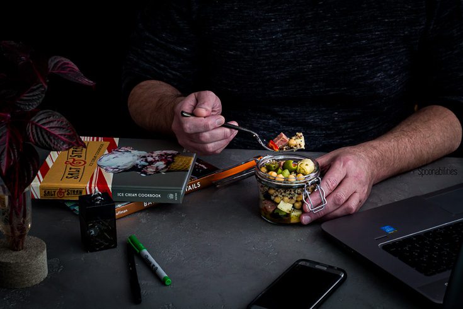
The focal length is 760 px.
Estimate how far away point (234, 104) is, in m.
1.578
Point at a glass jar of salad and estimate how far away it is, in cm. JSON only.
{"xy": [287, 186], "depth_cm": 108.6}
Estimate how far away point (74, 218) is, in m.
1.120
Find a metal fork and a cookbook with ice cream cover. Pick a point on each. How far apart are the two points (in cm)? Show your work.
Metal fork: at (244, 129), depth ≈ 120.6 cm
Cookbook with ice cream cover: at (116, 171), depth ≈ 116.3 cm
Gap across the image ≈ 20.7 cm
Depth gap = 120.6 - 116.3 = 4.3 cm
Straight-line distance = √(gap across the image² + depth gap²) = √(20.7² + 4.3²) = 21.1 cm
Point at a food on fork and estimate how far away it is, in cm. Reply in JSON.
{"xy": [287, 142], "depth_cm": 124.8}
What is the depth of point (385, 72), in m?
1.507
